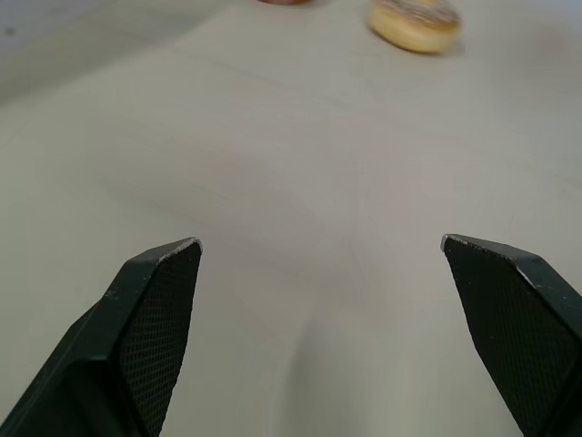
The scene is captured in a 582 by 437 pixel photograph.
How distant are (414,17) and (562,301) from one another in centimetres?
32.5

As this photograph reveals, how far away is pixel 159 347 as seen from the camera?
7.0cm

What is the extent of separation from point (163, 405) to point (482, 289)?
7.4cm

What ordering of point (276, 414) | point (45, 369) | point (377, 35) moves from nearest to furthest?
point (45, 369) < point (276, 414) < point (377, 35)

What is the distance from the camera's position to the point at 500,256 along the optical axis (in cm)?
7.6

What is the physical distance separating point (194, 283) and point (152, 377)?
31 mm

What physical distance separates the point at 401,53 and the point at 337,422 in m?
0.317

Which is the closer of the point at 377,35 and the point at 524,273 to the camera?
the point at 524,273

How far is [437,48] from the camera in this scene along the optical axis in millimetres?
339

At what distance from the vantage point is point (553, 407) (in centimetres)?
6.0

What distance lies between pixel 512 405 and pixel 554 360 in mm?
17

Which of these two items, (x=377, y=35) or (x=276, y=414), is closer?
(x=276, y=414)

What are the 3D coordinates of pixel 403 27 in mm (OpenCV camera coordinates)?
(100, -169, 320)

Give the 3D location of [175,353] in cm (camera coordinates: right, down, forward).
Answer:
(-2.6, 3.0, 7.8)

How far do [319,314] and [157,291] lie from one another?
9.3cm

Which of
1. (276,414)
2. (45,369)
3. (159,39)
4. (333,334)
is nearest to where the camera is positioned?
(45,369)

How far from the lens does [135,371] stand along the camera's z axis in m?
0.061

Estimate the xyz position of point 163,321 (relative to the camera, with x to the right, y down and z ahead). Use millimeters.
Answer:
(-26, 21, 72)

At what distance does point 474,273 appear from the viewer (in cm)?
8.6

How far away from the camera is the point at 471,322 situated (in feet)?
0.287

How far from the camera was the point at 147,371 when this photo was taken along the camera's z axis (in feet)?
0.212

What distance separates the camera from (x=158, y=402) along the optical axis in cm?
6.9
